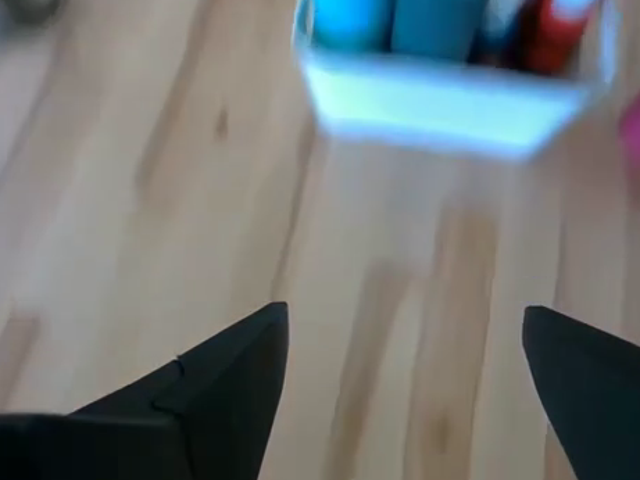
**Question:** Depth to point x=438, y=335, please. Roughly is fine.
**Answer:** approx. 29 centimeters

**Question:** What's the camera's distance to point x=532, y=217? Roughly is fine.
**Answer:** approx. 31 centimeters

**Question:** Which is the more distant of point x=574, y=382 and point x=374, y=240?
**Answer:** point x=374, y=240

